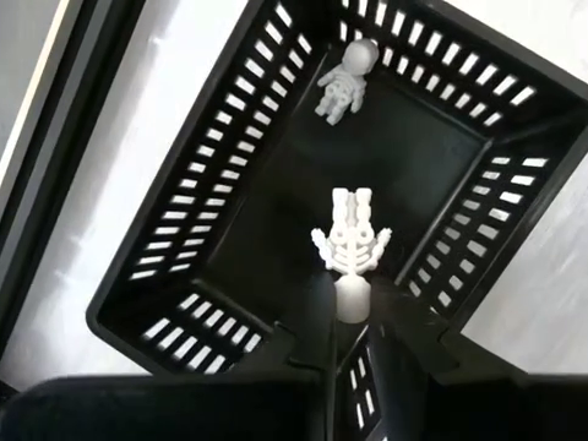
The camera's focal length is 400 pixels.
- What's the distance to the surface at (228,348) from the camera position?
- 16.9 centimeters
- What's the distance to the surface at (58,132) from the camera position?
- 19.5 centimeters
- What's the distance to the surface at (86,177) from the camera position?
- 20.8 centimeters
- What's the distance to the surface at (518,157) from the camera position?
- 13.7 centimeters
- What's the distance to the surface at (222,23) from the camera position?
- 18.7 centimeters
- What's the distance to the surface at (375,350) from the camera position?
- 9.4 centimeters
